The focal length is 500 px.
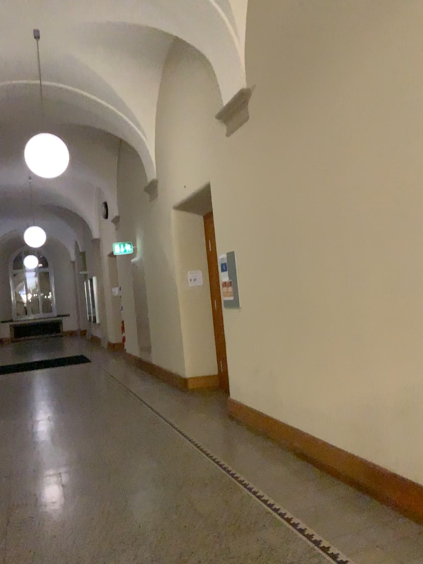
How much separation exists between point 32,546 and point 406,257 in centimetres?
284

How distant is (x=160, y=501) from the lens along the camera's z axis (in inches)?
139

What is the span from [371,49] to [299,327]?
2106 millimetres

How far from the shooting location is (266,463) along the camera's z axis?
4.08 m

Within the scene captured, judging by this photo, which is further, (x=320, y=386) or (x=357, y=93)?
(x=320, y=386)

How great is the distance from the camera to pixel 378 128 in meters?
2.98

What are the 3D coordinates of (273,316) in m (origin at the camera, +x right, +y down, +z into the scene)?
(0.56, 0.31, 4.48)

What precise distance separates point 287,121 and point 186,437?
122 inches

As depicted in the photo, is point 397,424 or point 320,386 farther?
point 320,386

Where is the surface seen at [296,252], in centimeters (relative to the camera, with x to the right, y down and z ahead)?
(69, -24, 402)

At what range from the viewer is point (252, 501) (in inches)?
134

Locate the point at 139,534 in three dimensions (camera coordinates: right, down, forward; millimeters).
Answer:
(-444, 1559, 3098)

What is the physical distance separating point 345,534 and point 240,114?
142 inches

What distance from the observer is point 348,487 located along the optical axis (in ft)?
11.3

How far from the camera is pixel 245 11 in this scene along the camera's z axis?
448 centimetres

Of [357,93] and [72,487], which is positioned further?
[72,487]

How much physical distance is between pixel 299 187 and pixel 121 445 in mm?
2976

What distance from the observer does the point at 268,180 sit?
433 cm

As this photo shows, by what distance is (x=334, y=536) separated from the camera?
283 centimetres

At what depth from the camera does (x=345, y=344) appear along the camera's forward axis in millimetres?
3500

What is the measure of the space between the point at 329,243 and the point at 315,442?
157cm
